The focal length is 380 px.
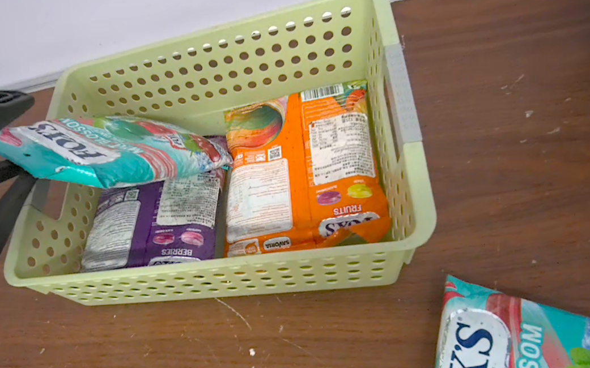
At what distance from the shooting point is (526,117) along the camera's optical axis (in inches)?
14.32

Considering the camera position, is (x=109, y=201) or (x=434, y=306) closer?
(x=434, y=306)

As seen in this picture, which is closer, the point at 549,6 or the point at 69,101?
the point at 69,101

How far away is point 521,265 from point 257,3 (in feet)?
1.170

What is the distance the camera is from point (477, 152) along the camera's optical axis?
35.2 cm

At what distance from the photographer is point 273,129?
362mm

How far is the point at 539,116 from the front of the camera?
0.362m

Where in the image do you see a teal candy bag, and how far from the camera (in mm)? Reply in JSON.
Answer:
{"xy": [114, 150], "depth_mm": 291}

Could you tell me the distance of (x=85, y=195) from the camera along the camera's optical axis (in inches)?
13.81

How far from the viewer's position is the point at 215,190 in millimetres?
339

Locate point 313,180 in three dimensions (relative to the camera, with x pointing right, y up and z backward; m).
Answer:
(0.012, 0.001, -0.327)

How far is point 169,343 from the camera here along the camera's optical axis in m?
0.292

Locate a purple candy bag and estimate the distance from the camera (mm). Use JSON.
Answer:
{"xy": [156, 223], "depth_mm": 308}

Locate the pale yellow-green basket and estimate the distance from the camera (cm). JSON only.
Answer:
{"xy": [215, 277], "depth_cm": 25.4}

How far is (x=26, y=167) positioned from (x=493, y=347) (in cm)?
32.9

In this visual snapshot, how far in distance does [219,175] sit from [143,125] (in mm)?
85

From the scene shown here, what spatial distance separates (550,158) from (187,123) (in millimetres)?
311

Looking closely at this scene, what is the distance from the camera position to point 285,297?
30.4 centimetres

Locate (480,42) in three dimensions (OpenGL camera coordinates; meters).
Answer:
(0.162, 0.117, -0.416)
